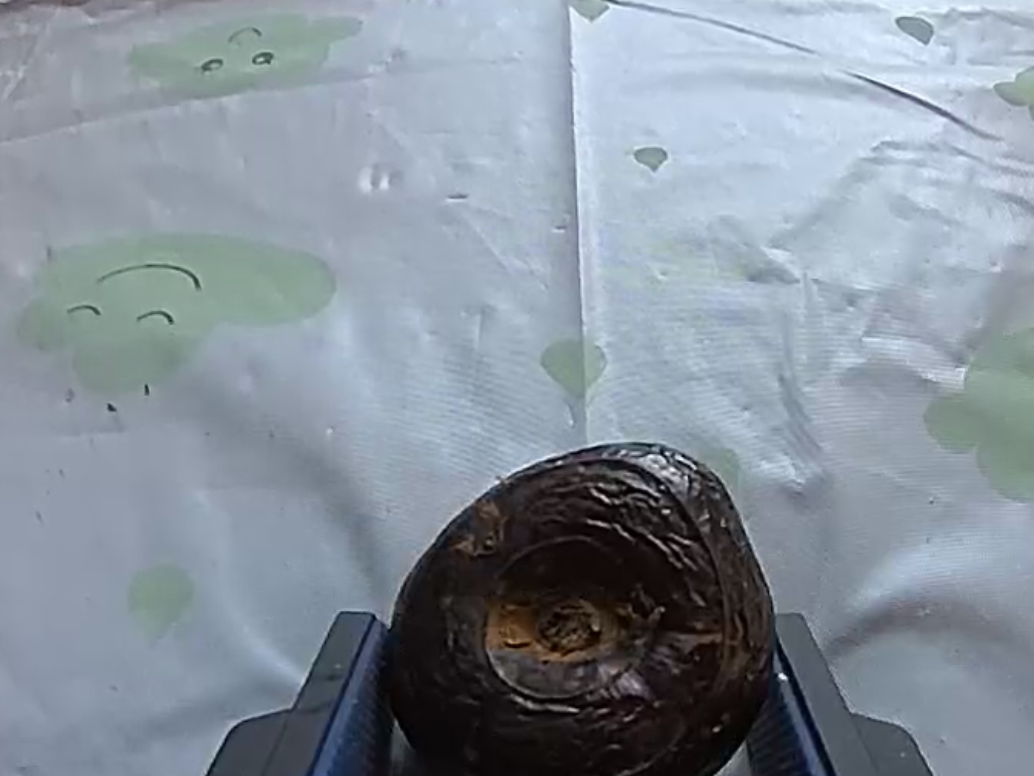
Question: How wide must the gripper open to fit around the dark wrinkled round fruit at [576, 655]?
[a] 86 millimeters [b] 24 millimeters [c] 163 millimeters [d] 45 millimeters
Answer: d

